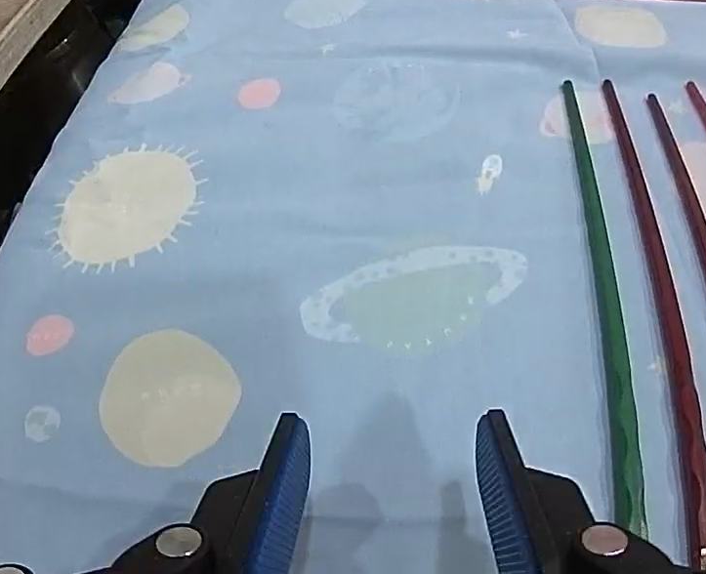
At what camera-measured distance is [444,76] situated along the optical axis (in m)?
0.256

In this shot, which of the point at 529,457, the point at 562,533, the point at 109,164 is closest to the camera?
the point at 562,533

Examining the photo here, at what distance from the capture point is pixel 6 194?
489 millimetres

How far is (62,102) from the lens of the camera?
0.470 m

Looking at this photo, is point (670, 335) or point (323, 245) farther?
point (323, 245)

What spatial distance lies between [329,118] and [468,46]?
82 mm

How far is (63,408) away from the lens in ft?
0.600

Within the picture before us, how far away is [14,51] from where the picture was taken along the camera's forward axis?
0.734 feet

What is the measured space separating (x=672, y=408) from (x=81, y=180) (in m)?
0.248

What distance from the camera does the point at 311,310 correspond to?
0.194 metres

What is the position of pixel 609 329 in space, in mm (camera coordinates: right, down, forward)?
(81, 14, 177)

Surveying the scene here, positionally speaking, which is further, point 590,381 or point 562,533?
point 590,381

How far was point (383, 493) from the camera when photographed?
15.8cm

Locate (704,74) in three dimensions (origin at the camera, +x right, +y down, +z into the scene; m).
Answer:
(0.171, -0.104, 0.244)

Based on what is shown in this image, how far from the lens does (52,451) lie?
0.570 ft

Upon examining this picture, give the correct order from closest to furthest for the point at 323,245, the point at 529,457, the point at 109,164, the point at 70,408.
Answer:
the point at 529,457 → the point at 70,408 → the point at 323,245 → the point at 109,164

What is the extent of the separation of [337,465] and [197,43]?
0.239m

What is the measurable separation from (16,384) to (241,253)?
97mm

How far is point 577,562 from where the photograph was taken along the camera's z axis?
0.073m

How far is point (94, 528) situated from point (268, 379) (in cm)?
7.3

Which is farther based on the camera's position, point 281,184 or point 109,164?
point 109,164

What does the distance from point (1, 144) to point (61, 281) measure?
0.362 m

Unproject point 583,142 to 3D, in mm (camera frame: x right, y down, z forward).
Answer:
(92, -58, 223)
